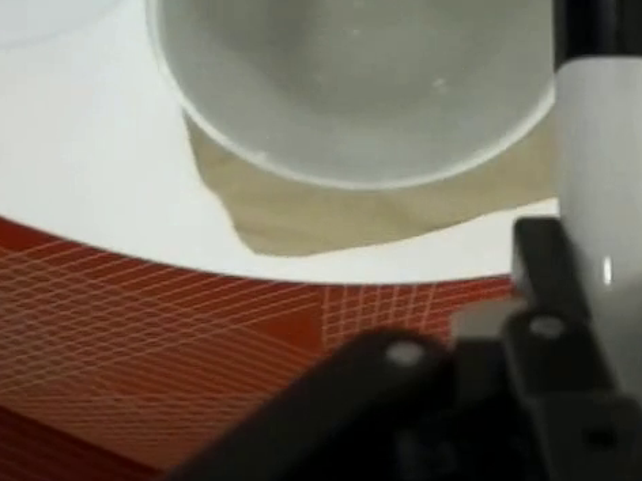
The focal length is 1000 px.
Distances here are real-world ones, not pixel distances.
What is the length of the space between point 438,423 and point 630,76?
2.72 inches

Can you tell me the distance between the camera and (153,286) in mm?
889

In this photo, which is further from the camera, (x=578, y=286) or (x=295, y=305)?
(x=295, y=305)

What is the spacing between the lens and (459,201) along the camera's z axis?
0.436 metres

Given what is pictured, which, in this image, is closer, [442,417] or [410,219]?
[442,417]

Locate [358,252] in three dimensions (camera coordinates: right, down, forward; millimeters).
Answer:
(18, 5, 465)

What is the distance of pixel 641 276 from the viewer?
0.151 meters

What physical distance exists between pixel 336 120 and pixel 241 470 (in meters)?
0.223

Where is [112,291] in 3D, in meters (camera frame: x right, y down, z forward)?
(-0.179, 0.043, 0.896)

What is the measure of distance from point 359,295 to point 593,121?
743 mm

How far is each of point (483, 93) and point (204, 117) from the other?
0.090 meters

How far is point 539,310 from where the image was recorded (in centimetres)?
12.9

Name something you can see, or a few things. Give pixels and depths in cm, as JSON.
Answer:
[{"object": "mug", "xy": [366, 7], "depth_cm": 33.6}, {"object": "white pen", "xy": [614, 143], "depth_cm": 15.4}]

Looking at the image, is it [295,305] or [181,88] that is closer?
[181,88]

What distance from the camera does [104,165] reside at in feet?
1.397

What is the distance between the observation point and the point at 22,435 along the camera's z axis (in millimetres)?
1027

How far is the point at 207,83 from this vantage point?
0.926 ft

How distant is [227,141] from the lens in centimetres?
28.7
